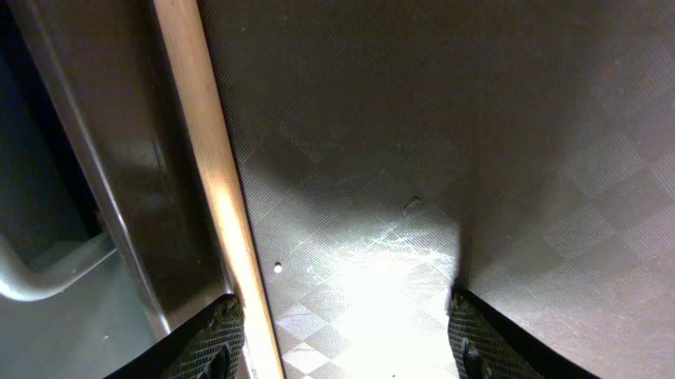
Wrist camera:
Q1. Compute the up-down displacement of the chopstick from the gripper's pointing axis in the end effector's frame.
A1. 39 mm up.

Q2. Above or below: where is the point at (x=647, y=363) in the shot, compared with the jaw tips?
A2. Below.

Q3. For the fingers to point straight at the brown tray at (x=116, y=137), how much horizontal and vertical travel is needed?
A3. 44 mm to the left, then 52 mm up.

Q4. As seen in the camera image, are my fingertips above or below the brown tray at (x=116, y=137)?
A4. Below.

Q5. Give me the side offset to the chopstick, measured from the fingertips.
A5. 28 mm to the left.

